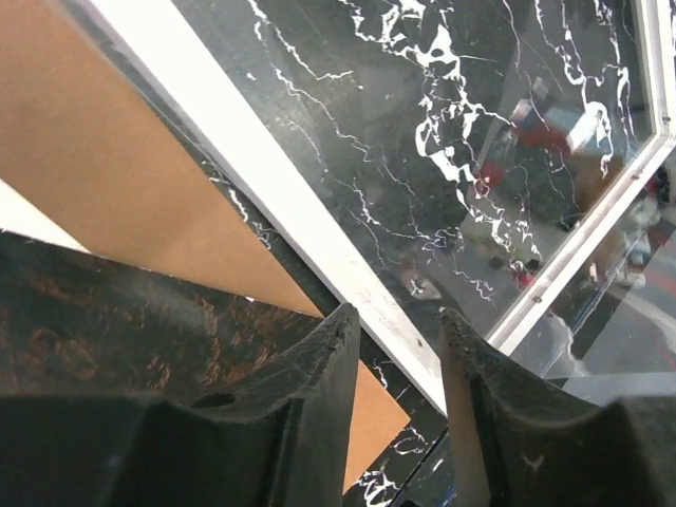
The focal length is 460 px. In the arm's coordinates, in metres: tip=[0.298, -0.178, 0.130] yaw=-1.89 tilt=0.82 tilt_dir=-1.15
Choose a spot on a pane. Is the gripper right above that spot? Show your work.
Pane: pixel (427, 102)
Where the gripper would land: (263, 230)
Error right in the image: about 0.107 m
Error up in the image: about 0.059 m
Image right, in the arm's axes = (cos(yaw), sin(yaw)) = (cos(-1.89), sin(-1.89)) = (-0.314, -0.949)
Image up, in the arm's axes = (-sin(yaw), cos(yaw)) = (0.949, -0.314)
Move = error right * image right + error up * image up = 0.107 * (-0.314, -0.949) + 0.059 * (0.949, -0.314) = (0.022, -0.120) m
New position = tip + move = (0.298, -0.178) + (0.022, -0.120) = (0.320, -0.298) m
Length of the move = sqrt(0.022^2 + (-0.120)^2) = 0.122 m
Lined up (within 0.02 m)? 0.122 >= 0.02, so no
